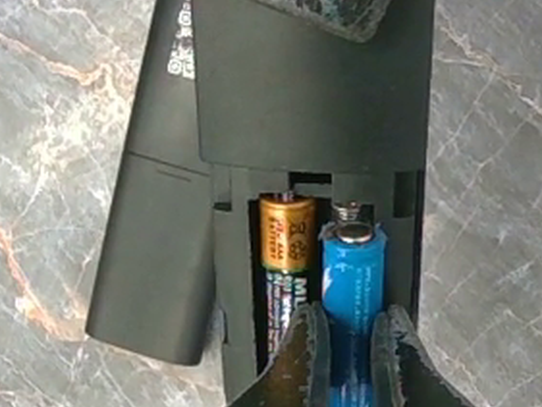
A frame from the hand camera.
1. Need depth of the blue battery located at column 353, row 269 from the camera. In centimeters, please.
About 13.5 cm.
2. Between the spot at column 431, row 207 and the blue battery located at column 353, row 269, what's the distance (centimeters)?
About 12.7 cm.
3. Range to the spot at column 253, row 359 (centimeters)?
Maybe 15.3 cm.
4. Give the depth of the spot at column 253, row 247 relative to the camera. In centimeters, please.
14.6 cm or so.
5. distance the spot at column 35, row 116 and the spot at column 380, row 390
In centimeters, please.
About 20.8 cm, straight-line.
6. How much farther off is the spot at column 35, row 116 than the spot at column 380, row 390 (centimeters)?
The spot at column 35, row 116 is farther by 18.1 cm.
